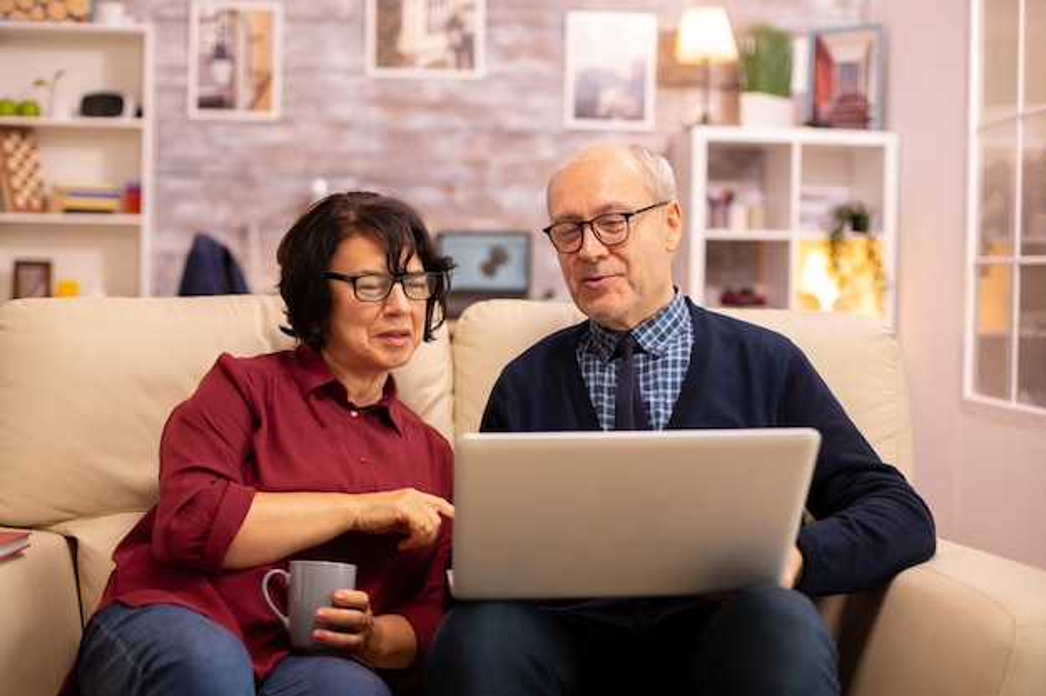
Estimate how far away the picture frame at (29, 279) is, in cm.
455.9
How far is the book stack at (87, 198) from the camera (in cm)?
447.3
